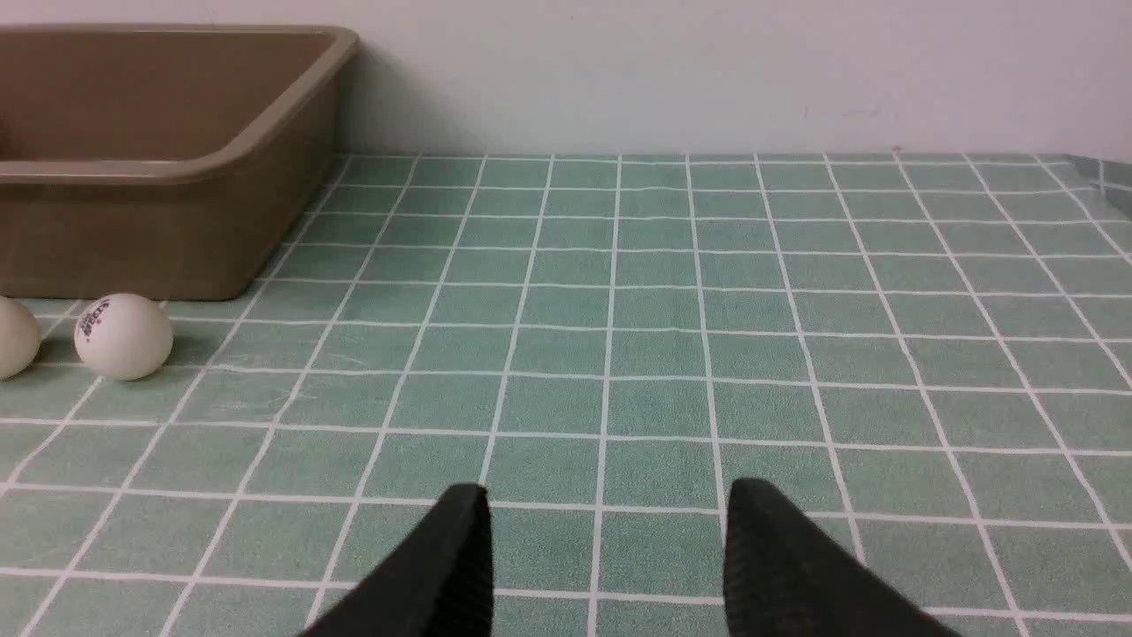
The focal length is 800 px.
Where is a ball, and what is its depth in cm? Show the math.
Location: (124, 330)
Edge pixels: (123, 294), (123, 379)
Size in pixels = 379 − 294 = 85 px
True size ≈ 4.0 cm
Distance from the camera = focal length × true size ÷ size in pixels = 800 × 4.0 ÷ 85 = 37.6 cm
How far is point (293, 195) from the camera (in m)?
0.49
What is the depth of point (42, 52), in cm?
53.4
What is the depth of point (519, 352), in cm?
39.7
